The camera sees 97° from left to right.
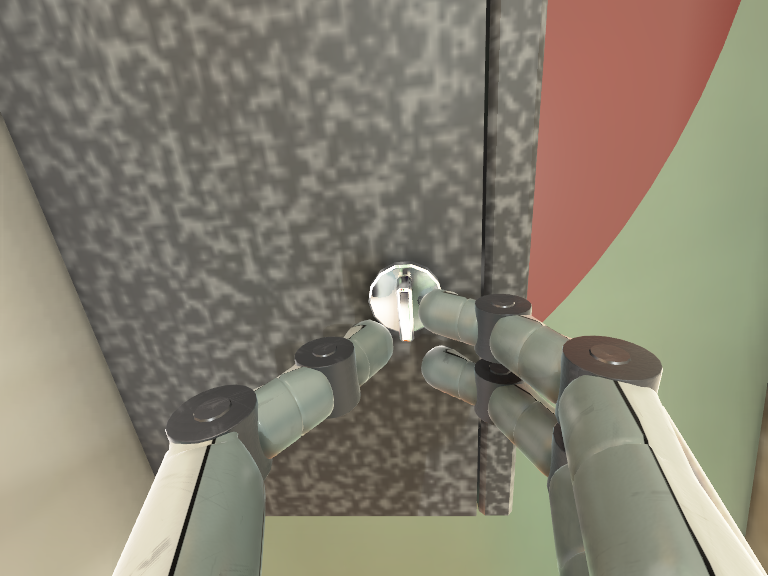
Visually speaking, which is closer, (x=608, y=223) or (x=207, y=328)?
(x=207, y=328)

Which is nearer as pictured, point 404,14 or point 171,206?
point 404,14

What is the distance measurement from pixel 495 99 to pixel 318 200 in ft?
0.266

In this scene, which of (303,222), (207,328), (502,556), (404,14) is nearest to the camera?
(404,14)

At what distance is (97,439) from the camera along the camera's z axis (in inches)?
6.97

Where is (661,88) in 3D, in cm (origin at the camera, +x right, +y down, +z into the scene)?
(36.8, -26.5, 44.9)

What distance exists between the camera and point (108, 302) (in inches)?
6.76

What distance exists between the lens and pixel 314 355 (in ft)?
0.334

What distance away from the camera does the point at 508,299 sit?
10.2cm

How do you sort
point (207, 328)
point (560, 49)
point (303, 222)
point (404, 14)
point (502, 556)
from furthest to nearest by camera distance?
point (502, 556) > point (560, 49) > point (207, 328) > point (303, 222) > point (404, 14)

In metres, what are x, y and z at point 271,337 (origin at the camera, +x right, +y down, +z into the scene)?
(-0.058, 0.025, 0.173)

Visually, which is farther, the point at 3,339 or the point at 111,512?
the point at 111,512

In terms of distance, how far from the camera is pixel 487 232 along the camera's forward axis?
14.9 centimetres

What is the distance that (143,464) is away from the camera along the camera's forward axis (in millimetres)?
206

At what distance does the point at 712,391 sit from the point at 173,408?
2.333 ft

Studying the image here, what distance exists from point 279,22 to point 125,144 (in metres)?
0.083

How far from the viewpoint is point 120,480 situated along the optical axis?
0.621 feet

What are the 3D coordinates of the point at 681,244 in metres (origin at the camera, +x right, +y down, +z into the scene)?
(0.425, -0.062, 0.484)

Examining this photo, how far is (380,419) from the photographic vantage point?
18.8cm

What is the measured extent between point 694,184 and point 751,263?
0.144 metres

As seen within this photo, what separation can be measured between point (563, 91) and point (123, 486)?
60.5 centimetres

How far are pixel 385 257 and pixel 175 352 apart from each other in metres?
0.124

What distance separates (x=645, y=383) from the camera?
0.063m
